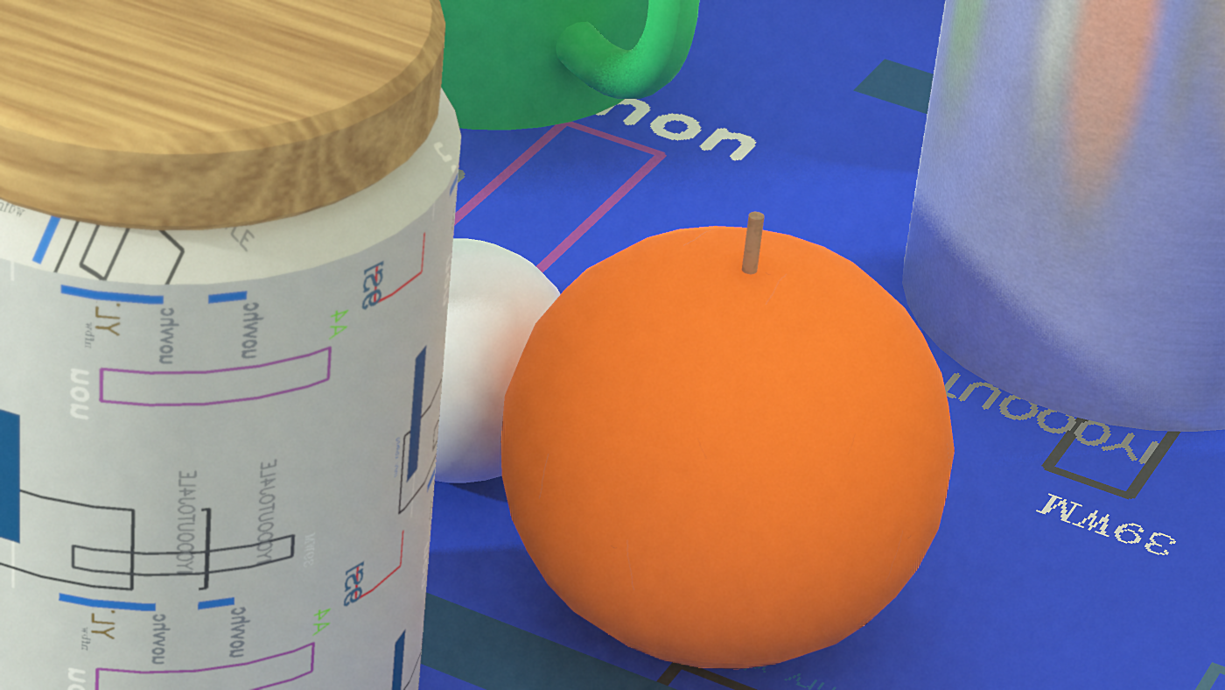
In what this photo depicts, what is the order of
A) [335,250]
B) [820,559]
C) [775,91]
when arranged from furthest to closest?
[775,91], [820,559], [335,250]

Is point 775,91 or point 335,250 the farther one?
point 775,91

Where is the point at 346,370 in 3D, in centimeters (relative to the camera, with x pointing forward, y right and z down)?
(49.2, -3.7, 0.4)

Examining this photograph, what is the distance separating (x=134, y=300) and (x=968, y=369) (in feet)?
0.797

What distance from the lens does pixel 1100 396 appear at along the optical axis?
0.663 m

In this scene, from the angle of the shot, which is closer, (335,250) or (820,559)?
(335,250)

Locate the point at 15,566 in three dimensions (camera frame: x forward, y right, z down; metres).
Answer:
(0.500, -0.084, 0.031)

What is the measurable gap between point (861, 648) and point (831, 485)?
56 millimetres

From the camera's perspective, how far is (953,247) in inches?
26.41

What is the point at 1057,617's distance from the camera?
0.614 m

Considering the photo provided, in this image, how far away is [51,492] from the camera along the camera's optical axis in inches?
19.32

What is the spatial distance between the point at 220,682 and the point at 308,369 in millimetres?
53

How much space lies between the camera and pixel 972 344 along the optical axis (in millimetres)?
673

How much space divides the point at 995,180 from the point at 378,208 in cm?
19.7

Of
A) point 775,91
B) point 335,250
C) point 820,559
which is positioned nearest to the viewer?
point 335,250

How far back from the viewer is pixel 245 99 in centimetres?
47.4

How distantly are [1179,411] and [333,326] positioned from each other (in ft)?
0.749

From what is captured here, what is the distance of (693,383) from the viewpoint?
553mm

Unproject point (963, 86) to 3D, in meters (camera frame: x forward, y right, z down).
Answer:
(0.657, 0.065, -0.048)

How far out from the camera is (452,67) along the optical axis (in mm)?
728

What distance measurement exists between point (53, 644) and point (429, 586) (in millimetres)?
111

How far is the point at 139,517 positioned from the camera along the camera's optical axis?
492 mm
